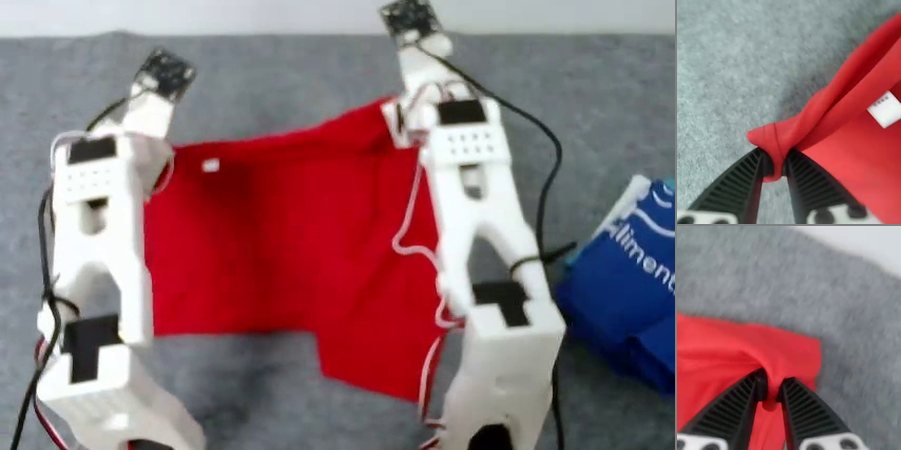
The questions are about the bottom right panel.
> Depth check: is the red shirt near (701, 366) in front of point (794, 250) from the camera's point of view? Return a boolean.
True
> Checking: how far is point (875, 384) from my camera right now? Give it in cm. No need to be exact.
22 centimetres.
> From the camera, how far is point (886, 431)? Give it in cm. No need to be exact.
22 centimetres.
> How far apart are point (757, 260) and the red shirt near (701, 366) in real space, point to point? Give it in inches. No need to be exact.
5 inches.
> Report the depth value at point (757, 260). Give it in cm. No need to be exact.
23 centimetres.
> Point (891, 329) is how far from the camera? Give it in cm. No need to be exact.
24 centimetres.
